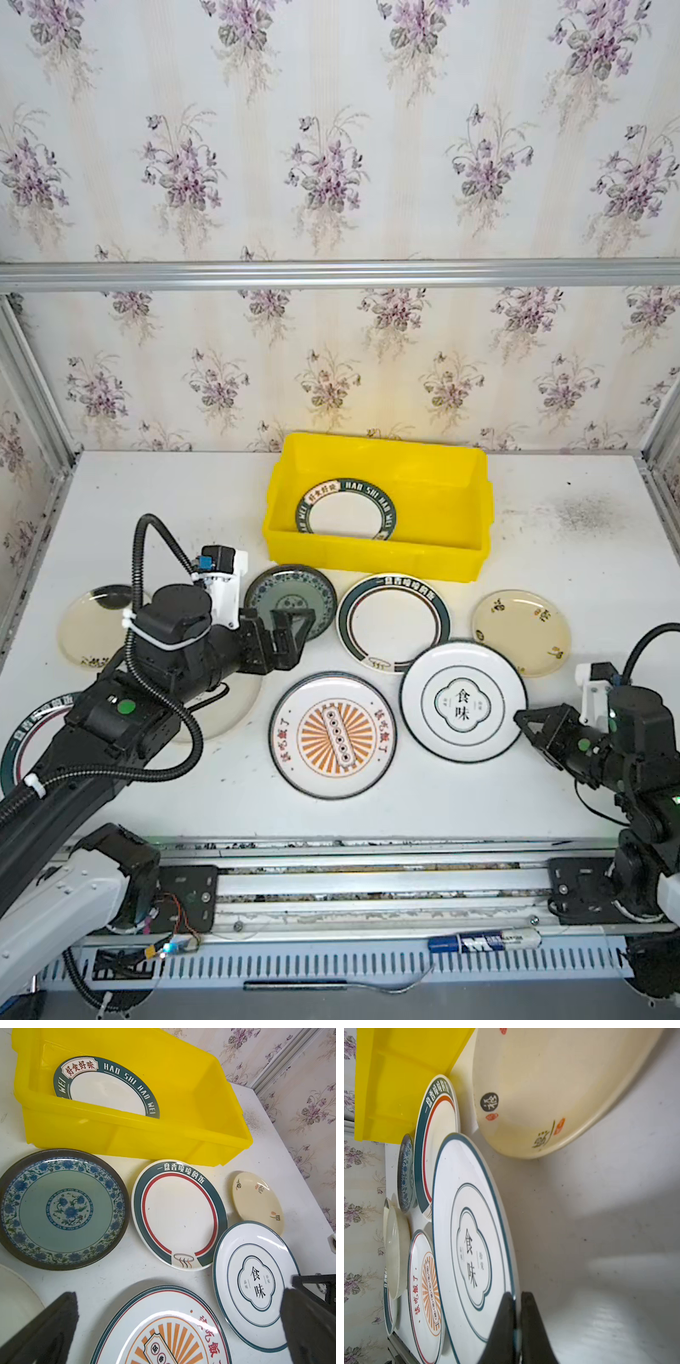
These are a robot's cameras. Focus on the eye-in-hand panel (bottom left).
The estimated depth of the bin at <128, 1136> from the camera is 0.295 m.
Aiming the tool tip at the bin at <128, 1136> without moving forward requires 0.071 m left and 0.009 m up.
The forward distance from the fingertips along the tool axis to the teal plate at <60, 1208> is 0.162 m.
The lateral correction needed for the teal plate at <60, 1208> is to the left.
